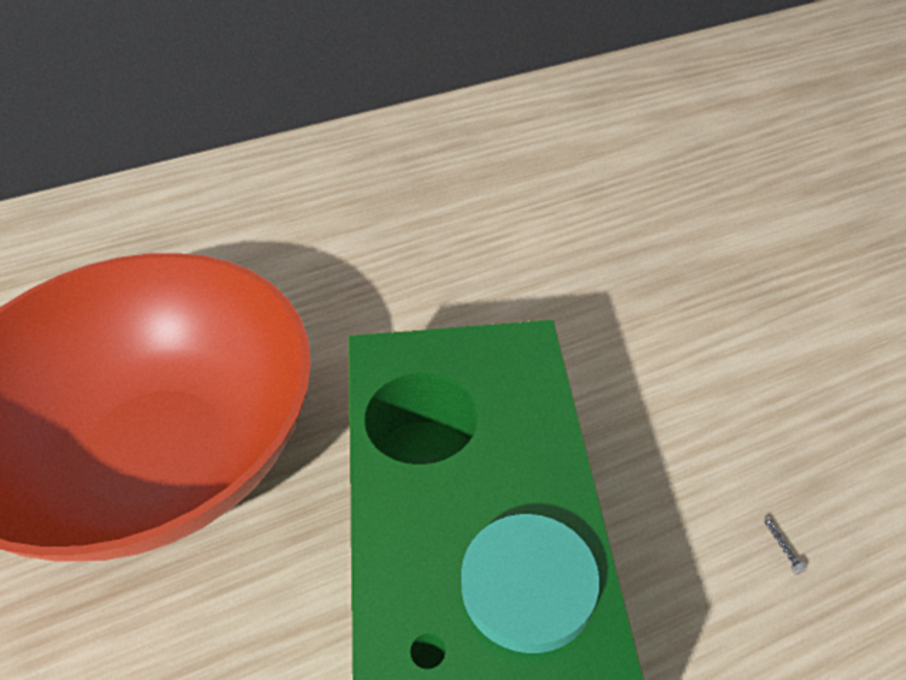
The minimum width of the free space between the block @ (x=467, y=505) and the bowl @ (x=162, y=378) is 15 millimetres.
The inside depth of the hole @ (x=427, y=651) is 16 millimetres.
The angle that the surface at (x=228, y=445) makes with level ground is 6 degrees.
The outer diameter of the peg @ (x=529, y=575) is 39 millimetres.
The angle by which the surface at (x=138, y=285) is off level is 65 degrees.
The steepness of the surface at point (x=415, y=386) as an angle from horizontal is 90 degrees.
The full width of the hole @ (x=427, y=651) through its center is 10 millimetres.
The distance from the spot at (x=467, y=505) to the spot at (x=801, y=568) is 132 millimetres.
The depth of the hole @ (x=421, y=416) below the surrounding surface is 30 millimetres.
